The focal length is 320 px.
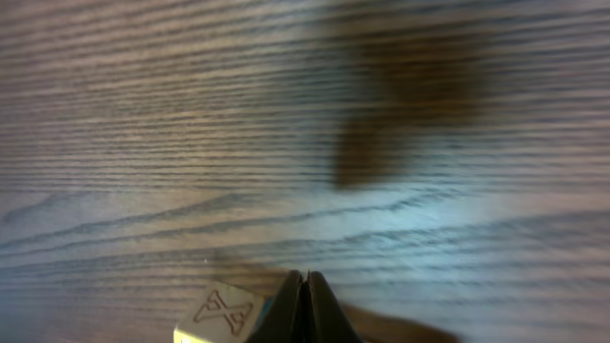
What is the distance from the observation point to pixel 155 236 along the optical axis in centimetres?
15.3

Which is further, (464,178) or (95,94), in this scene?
(95,94)

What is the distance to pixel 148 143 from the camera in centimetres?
13.0

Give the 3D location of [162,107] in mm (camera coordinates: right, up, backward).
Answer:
(-54, 24, -121)

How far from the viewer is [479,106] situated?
0.301 ft

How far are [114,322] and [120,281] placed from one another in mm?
42

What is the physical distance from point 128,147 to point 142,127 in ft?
0.046

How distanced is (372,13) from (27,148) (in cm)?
16.9

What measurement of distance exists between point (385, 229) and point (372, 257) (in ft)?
0.046

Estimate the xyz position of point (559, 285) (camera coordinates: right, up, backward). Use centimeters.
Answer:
(8.6, -3.9, -10.8)

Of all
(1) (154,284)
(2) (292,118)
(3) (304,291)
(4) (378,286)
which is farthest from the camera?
(1) (154,284)

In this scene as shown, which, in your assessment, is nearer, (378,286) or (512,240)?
(512,240)

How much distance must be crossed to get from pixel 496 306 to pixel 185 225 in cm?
13.1

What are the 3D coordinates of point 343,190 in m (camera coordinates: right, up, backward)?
(0.014, -0.007, -0.115)

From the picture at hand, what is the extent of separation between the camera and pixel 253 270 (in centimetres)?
14.5

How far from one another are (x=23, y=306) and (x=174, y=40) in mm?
238

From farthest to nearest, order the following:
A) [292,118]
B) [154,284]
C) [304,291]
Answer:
[154,284]
[292,118]
[304,291]

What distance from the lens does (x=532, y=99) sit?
8.7cm

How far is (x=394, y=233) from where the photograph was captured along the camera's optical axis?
0.117 m

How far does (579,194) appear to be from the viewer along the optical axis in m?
0.094

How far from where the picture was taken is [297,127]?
11.0cm

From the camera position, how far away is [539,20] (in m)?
0.080
